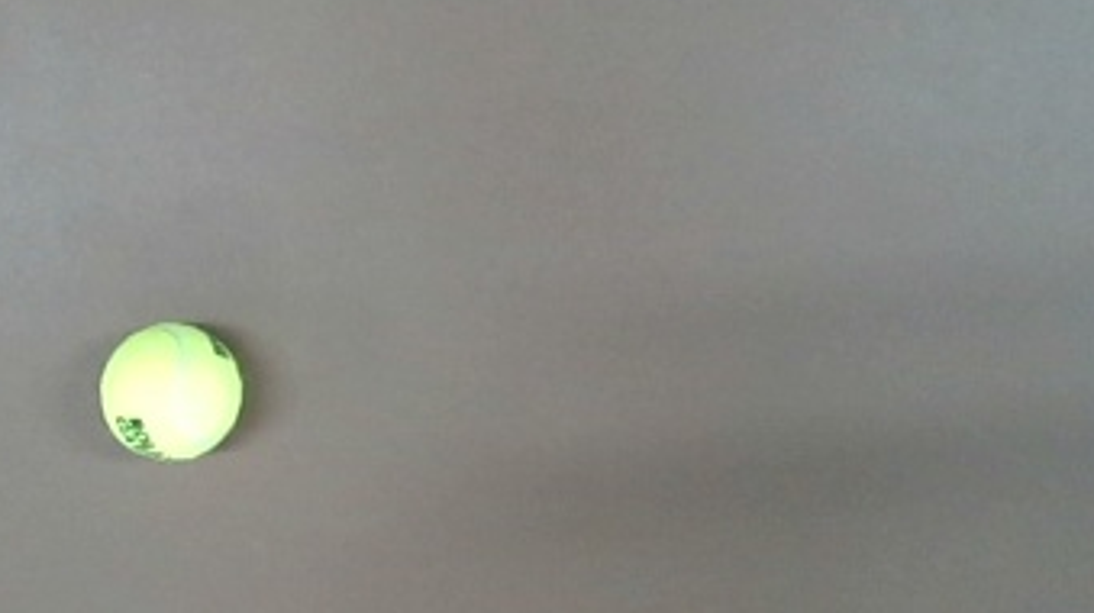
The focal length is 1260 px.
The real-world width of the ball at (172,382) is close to 7 cm.
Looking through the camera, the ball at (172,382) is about 60 cm away.
